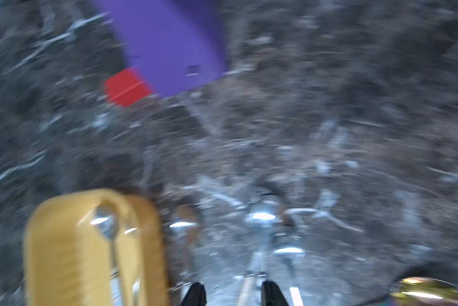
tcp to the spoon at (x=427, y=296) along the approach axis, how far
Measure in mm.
69
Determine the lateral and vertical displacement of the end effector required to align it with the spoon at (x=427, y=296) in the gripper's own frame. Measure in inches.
right by 7.4, then down by 4.1
